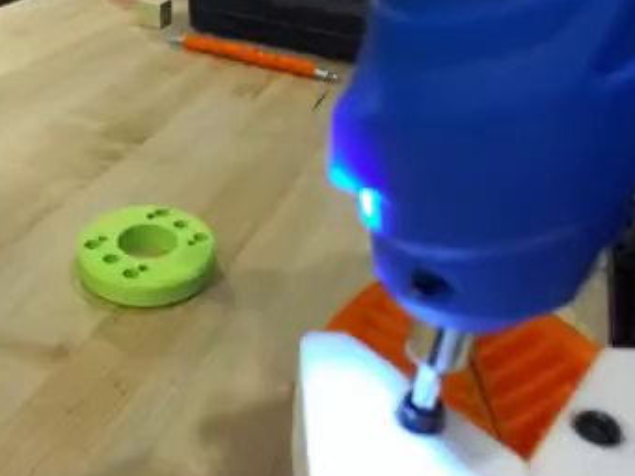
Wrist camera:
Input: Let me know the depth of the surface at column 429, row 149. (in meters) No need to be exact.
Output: 0.11 meters
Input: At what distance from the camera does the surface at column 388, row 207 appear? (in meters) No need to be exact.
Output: 0.12 meters
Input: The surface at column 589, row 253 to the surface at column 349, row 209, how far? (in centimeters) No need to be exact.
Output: 41 centimeters
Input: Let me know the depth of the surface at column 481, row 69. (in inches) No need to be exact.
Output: 4 inches
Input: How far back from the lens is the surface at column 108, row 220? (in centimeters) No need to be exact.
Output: 44 centimeters
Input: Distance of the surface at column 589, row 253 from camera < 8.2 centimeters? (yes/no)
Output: no
